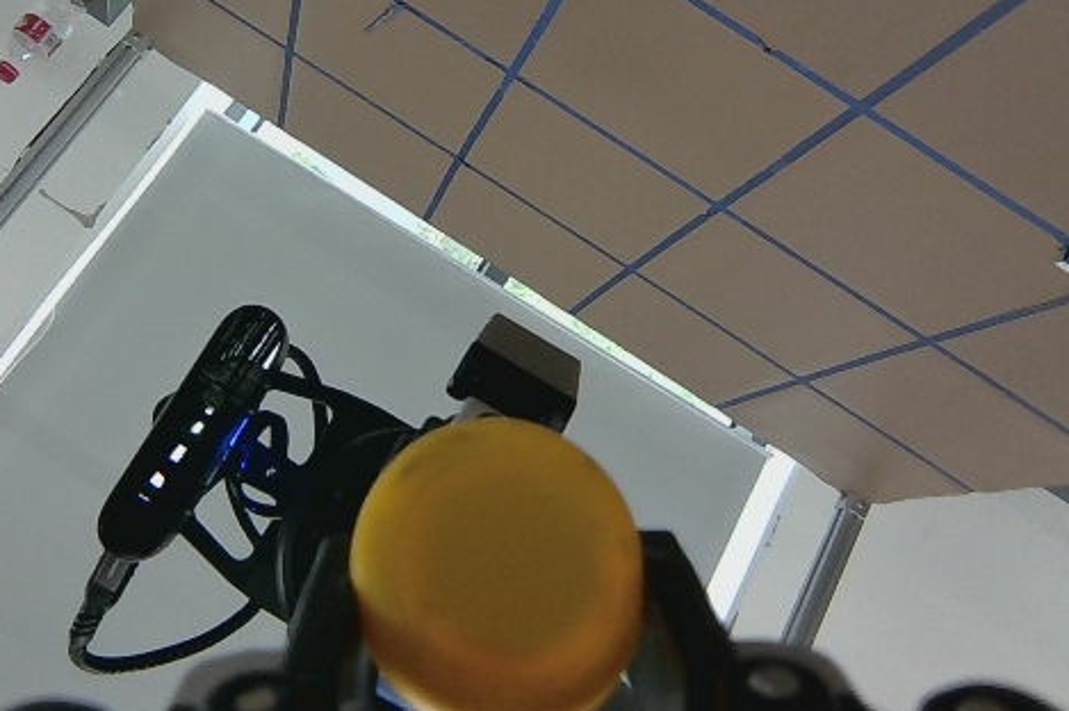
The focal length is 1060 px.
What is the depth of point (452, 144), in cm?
122.1
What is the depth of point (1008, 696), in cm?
10.4
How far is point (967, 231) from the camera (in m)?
0.86
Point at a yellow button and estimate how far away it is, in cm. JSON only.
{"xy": [495, 543], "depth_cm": 14.3}
